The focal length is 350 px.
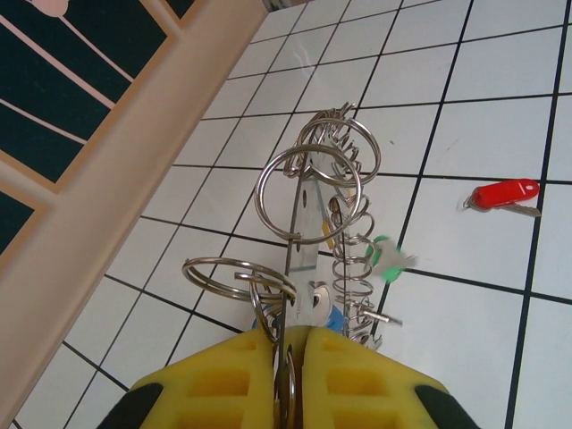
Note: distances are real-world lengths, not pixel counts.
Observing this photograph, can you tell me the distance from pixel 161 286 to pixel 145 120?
0.294m

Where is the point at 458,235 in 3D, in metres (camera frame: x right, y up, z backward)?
(0.149, -0.016, -0.300)

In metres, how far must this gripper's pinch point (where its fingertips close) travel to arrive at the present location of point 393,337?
0.215

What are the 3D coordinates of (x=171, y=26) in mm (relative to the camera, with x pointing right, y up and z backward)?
(-194, 326, -600)

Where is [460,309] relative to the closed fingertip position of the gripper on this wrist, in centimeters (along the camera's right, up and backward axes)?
(13.4, -3.7, -17.5)

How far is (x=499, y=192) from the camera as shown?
297 mm

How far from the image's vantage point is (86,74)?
0.504m

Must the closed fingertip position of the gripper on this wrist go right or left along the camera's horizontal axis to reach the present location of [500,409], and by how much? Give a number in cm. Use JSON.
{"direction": "right", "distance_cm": 13.9}

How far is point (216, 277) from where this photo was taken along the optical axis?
1.329ft

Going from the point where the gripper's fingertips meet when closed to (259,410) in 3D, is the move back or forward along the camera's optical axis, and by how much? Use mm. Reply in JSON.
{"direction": "back", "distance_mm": 37}

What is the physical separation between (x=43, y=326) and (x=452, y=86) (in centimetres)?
60.9

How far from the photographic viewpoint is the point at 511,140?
12.70 inches

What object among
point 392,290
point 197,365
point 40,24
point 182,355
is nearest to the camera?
point 197,365

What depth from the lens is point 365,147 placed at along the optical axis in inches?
15.80

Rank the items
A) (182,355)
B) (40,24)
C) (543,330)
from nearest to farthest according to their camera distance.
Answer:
(543,330)
(182,355)
(40,24)

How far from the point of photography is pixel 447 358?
256 millimetres

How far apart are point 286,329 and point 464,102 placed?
38.1 centimetres

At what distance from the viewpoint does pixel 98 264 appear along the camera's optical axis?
53.3 cm

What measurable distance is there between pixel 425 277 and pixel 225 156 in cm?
33.8

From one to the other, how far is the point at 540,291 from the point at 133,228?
503 mm

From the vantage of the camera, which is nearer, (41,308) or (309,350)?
(309,350)

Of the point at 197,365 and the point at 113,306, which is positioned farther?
the point at 113,306

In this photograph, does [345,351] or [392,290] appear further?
[392,290]

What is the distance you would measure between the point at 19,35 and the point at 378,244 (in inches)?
19.77

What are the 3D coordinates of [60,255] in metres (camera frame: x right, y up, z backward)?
(-0.319, -0.055, -0.499)

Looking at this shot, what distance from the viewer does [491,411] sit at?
22.9 centimetres

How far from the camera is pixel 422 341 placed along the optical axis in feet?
0.886
